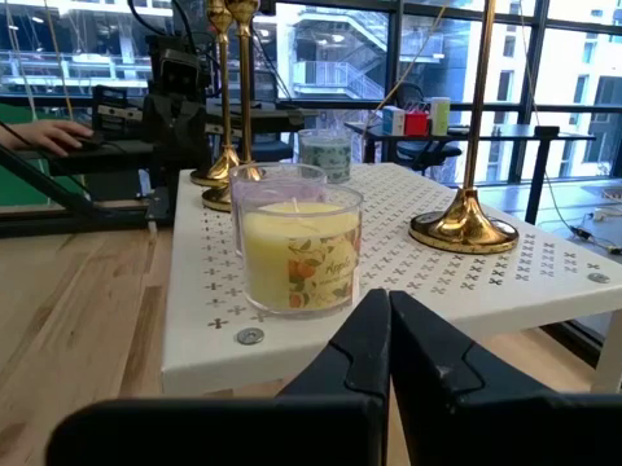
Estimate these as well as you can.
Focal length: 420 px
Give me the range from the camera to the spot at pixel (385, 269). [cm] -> 20.9 centimetres
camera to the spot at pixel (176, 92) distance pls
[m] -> 0.565 metres
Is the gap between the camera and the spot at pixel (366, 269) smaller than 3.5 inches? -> no
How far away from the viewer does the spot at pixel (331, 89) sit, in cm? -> 381.7 centimetres
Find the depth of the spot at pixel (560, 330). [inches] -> 16.1 inches
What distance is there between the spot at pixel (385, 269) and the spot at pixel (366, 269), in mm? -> 10 millimetres
